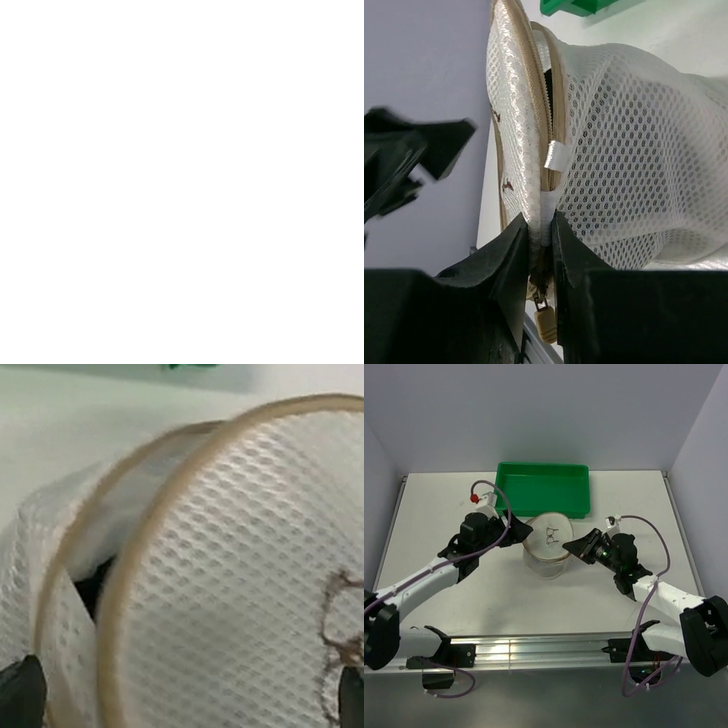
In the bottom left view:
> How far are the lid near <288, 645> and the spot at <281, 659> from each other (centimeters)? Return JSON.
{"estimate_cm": 0.5}
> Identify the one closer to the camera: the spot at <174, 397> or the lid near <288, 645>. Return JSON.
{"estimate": "lid near <288, 645>"}
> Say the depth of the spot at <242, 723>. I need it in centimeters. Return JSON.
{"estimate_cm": 18.7}
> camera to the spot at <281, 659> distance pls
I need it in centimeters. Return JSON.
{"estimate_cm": 19.4}
